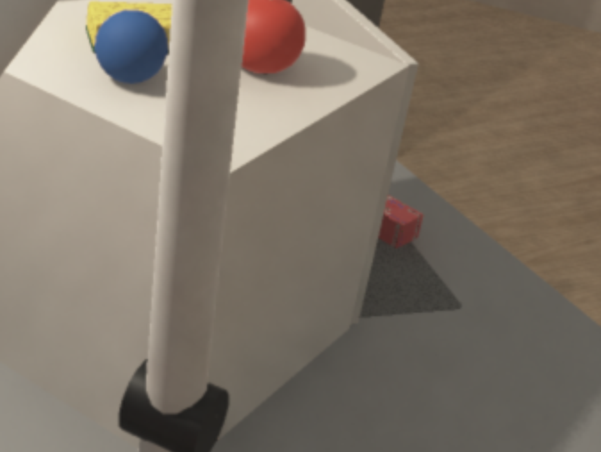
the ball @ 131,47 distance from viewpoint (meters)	1.12
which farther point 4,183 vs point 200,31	point 4,183
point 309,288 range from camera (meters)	1.31
